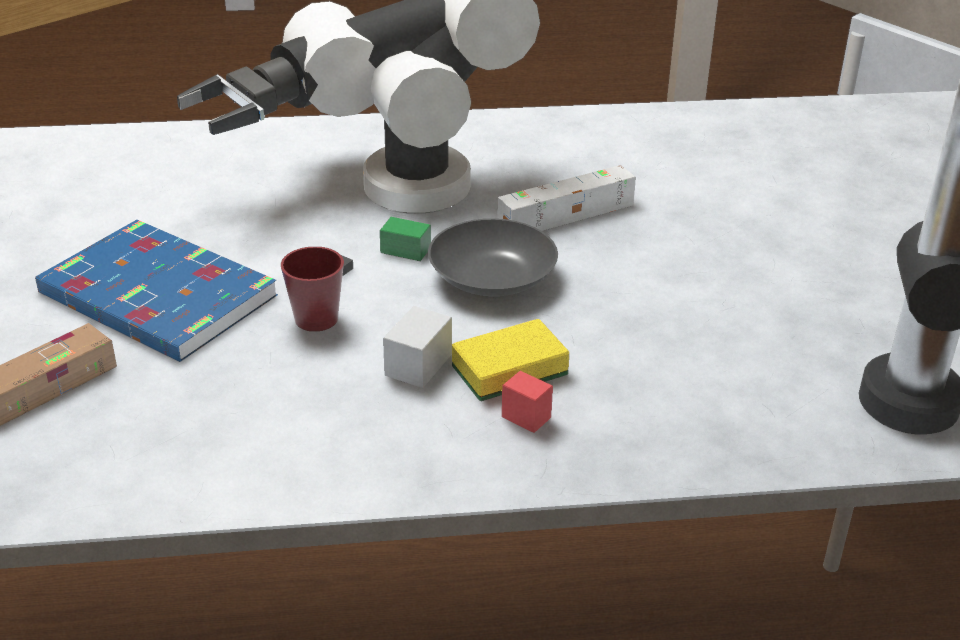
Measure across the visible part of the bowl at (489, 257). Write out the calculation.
Actual span ≈ 15.5 cm
Endpoints: (428, 257), (557, 257)
Apparent span = 557 − 428 = 129 px
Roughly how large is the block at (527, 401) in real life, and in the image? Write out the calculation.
Actual span ≈ 5.6 cm
Endpoints: (502, 389), (551, 413)
Apparent span = √((551 − 502)² + (413 − 389)²) = 55 px
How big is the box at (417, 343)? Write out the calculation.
Actual span ≈ 8.4 cm
Endpoints: (406, 382), (428, 310)
Apparent span = √((428 − 406)² + (382 − 310)²) = 75 px
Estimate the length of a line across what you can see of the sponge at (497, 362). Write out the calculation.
Actual span ≈ 11.6 cm
Endpoints: (459, 374), (561, 343)
Apparent span = √((561 − 459)² + (374 − 343)²) = 107 px
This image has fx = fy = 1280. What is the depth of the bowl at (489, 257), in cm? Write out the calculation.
Distance = focal length × actual span / apparent span = 1280 × 15.5 / 129 = 153.8 cm
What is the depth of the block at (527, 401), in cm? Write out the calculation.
Distance = focal length × actual span / apparent span = 1280 × 5.6 / 55 = 130.3 cm
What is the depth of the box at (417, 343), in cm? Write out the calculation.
Distance = focal length × actual span / apparent span = 1280 × 8.4 / 75 = 143.4 cm
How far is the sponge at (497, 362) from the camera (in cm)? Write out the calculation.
Distance = focal length × actual span / apparent span = 1280 × 11.6 / 107 = 138.8 cm
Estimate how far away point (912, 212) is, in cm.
167.9
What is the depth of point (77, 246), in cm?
158.6
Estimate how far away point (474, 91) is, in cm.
397.6
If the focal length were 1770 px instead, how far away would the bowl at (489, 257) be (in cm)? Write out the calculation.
Distance = focal length × actual span / apparent span = 1770 × 15.5 / 129 = 212.7 cm
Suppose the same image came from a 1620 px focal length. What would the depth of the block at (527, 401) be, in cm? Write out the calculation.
Distance = focal length × actual span / apparent span = 1620 × 5.6 / 55 = 164.9 cm
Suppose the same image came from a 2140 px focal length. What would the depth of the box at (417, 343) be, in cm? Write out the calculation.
Distance = focal length × actual span / apparent span = 2140 × 8.4 / 75 = 239.7 cm
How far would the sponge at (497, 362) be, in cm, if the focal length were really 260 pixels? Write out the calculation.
Distance = focal length × actual span / apparent span = 260 × 11.6 / 107 = 28.2 cm
